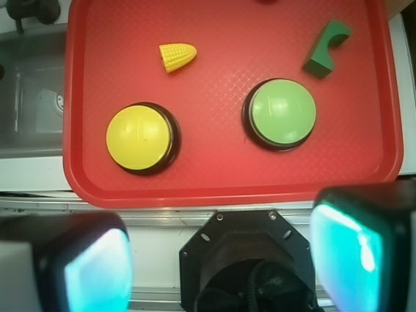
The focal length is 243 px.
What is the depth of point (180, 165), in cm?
30.5
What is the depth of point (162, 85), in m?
0.312
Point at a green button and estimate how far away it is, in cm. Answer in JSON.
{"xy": [280, 114], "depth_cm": 27.9}
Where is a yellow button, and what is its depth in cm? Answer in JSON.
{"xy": [141, 138], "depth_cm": 26.6}
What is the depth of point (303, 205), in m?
0.301
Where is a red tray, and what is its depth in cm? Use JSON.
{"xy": [81, 172], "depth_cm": 29.9}
